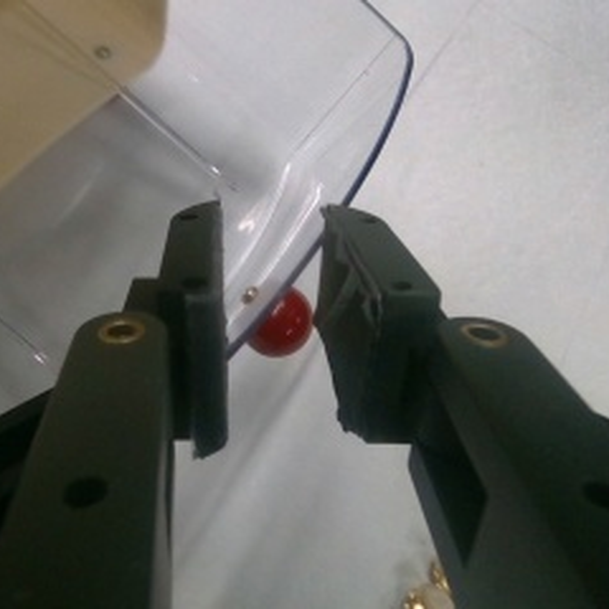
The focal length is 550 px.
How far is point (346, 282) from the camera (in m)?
0.100
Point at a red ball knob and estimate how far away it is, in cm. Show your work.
Position in the image: (282, 336)
Opposite edges: (261, 352), (308, 305)
Size in the image = sqrt((308 - 261)**2 + (352 - 305)**2) = 66 px
Actual size ~ 2.0 cm
Depth = focal length * actual size / size in the image = 550 * 2.0 / 66 = 16.7 cm
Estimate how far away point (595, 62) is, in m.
0.229
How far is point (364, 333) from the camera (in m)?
0.089
